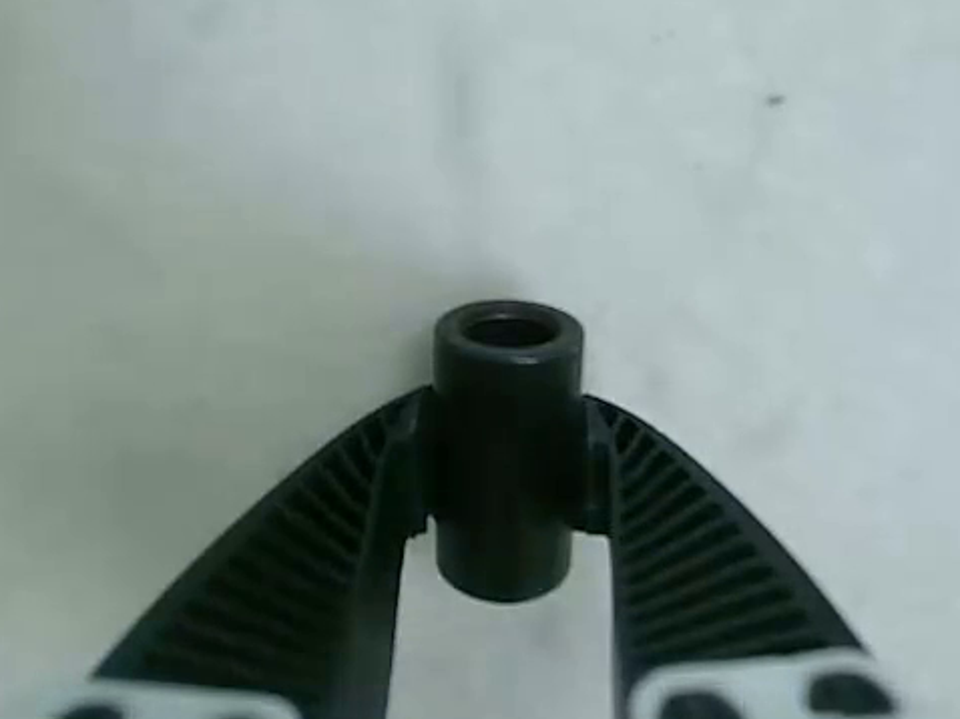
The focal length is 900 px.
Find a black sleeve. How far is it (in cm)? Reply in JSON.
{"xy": [513, 362], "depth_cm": 11.9}
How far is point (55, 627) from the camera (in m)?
0.159
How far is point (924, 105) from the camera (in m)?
0.146
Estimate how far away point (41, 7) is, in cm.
12.8
